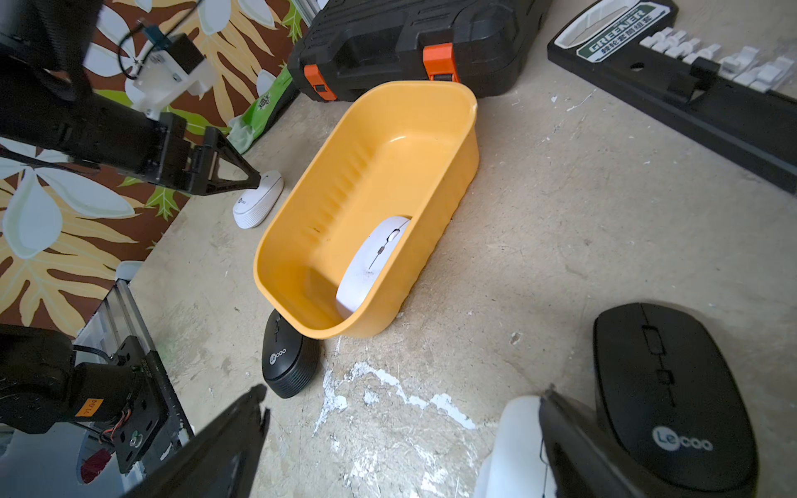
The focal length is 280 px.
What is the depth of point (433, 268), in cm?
26.4
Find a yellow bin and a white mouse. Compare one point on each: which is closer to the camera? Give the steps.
Yellow bin: at (394, 163), depth ≈ 34.9 cm
White mouse: at (253, 206), depth ≈ 41.2 cm
Compare the depths: 34.9 < 41.2
Closer to the camera: yellow bin
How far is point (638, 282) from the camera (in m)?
0.19
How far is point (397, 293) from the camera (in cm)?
24.0
